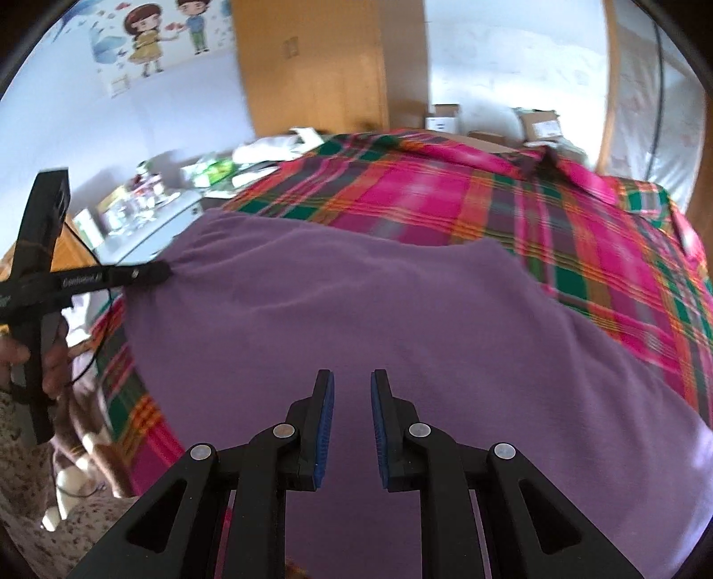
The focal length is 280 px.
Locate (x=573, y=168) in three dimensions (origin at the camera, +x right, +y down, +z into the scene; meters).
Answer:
(0.348, -0.220, 0.293)

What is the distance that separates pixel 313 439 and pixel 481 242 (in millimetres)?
182

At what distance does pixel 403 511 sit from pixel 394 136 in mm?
481

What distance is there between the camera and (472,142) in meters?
0.467

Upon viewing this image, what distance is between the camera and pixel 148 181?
0.748 metres

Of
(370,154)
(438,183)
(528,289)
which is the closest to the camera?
(528,289)

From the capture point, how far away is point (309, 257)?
0.209 m

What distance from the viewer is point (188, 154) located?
1.006 m

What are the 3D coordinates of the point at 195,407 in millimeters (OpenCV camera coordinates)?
(-101, 64, 145)

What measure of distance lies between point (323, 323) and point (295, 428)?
0.099m

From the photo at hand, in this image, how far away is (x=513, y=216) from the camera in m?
0.257

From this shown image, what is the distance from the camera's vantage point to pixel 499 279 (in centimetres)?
16.6

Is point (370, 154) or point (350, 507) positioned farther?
point (370, 154)

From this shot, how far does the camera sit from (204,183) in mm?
776

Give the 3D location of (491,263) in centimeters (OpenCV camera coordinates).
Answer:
(9.5, -3.0, 17.5)

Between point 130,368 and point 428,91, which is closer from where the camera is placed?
point 130,368

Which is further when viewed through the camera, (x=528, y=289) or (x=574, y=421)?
(x=528, y=289)

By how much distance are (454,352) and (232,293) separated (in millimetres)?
163

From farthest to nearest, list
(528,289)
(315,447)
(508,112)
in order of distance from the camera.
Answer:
(508,112)
(528,289)
(315,447)

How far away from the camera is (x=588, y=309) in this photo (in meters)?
0.165

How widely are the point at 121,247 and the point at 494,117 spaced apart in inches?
66.63

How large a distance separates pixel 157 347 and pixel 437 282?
21.7 centimetres

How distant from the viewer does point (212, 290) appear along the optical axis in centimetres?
20.3
